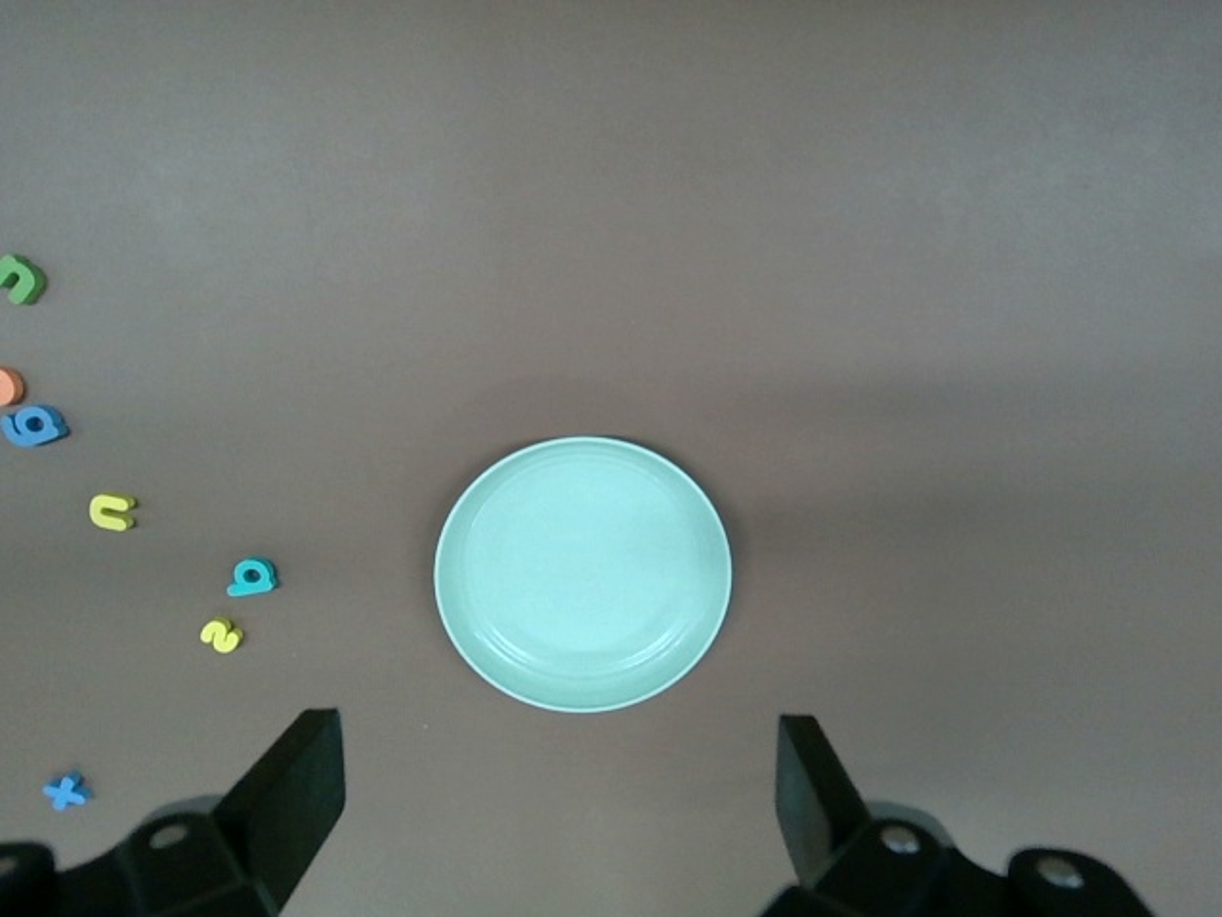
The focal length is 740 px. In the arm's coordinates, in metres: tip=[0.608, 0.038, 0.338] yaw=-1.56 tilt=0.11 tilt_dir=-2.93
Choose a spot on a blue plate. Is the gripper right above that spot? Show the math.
Blue plate: at (583, 572)
Spot straight below the gripper: (582, 444)
Gap right in the picture ≈ -0.001 m
Gap up in the picture ≈ -0.094 m
Picture right, in the arm's axes = (cos(yaw), sin(yaw)) = (cos(-1.56), sin(-1.56)) = (0.011, -1.000)
Picture up, in the arm's axes = (-sin(yaw), cos(yaw)) = (1.000, 0.011)
Move = gap right × picture right + gap up × picture up = -0.001 × (0.011, -1.000) + (-0.094) × (1.000, 0.011) = (-0.094, 0.000) m
Target = tip + move = (0.608, 0.038) + (-0.094, 0.000) = (0.514, 0.038) m
Length of the move = √((-0.094)² + 0.000²) = 0.094 m
Lined up (within 0.02 m)? 0.094 ≥ 0.02, so no
